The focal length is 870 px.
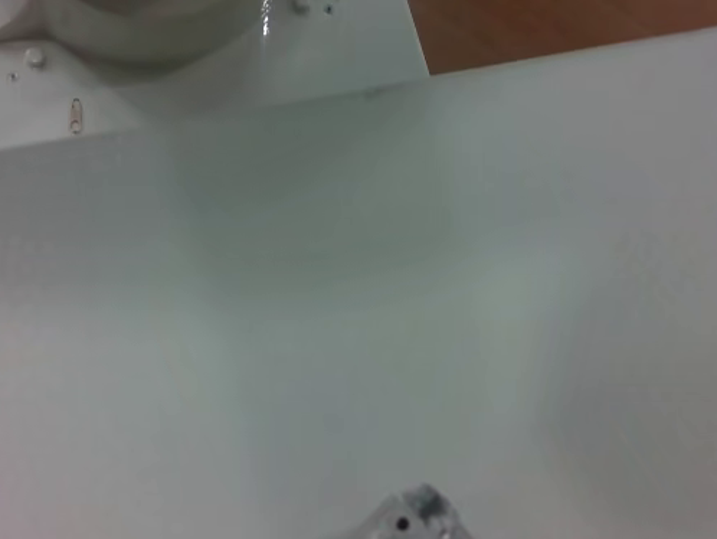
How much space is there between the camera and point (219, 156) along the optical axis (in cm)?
47.8

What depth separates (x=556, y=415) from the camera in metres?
0.488

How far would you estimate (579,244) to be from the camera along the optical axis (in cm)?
50.7

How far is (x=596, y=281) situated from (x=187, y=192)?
23.7cm

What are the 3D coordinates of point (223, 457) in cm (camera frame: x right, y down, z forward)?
(-7.1, 9.9, 45.5)

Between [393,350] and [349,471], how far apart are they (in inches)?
2.75

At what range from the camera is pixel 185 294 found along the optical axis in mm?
464

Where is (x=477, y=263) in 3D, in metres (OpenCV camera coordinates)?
(0.067, -0.004, 0.495)

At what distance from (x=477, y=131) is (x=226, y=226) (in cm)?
15.4

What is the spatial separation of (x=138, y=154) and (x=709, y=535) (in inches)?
15.02

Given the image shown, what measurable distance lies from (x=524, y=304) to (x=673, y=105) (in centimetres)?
15.4

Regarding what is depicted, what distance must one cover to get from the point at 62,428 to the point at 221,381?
0.272 ft

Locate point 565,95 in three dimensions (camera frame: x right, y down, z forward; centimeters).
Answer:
(12.1, -10.1, 51.8)

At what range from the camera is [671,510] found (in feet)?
1.621

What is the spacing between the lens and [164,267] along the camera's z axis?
0.465 m

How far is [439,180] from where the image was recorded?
0.498 meters

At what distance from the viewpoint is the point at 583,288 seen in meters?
0.503

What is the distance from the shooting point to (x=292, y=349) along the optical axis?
1.540 feet
